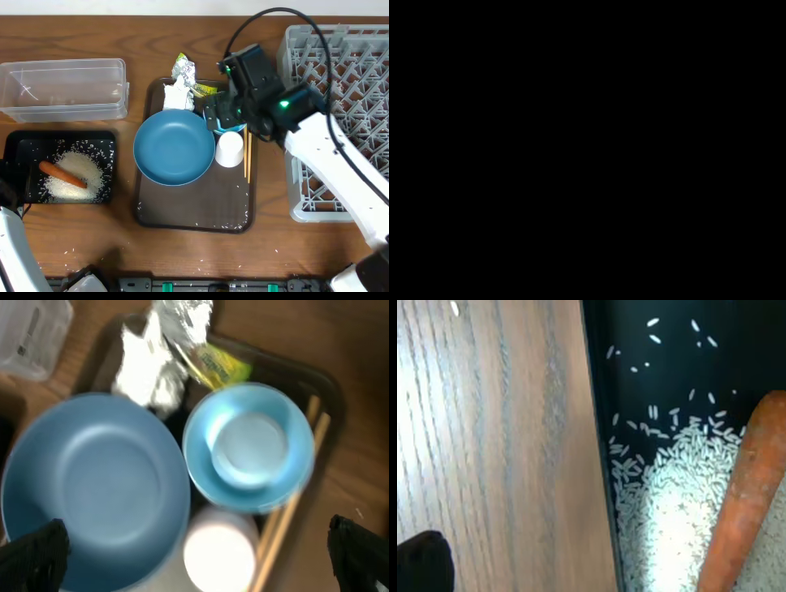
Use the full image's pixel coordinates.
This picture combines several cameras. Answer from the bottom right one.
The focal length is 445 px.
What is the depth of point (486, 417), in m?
0.216
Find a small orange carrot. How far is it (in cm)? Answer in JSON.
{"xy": [751, 498], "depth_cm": 22.7}
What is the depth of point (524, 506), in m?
0.224
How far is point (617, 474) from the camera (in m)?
0.231
